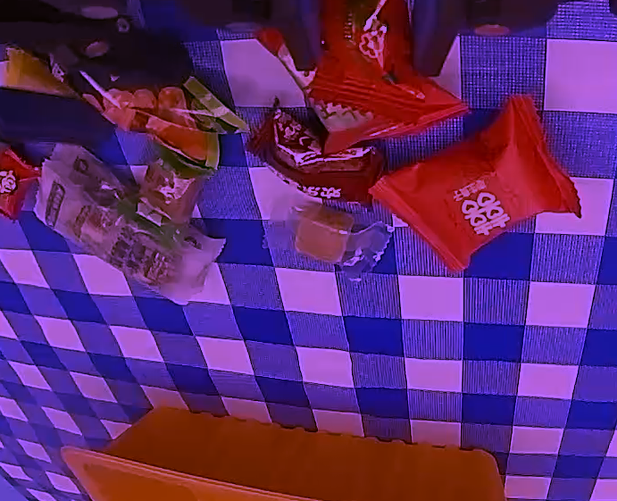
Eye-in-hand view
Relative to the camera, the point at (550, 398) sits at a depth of 0.31 metres.
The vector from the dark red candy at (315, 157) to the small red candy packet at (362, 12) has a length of 0.10 metres.
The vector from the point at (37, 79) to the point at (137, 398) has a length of 0.23 metres.
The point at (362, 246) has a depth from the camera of 0.26 metres.
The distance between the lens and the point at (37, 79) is 0.24 metres.
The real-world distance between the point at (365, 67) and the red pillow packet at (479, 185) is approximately 0.08 metres.
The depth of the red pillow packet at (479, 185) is 0.21 metres.
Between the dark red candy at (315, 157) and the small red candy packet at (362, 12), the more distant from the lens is the dark red candy.
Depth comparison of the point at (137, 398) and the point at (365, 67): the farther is the point at (137, 398).
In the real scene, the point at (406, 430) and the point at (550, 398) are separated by 0.09 metres, point to point.
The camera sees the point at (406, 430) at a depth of 0.36 metres.
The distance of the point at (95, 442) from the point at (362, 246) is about 0.32 metres.
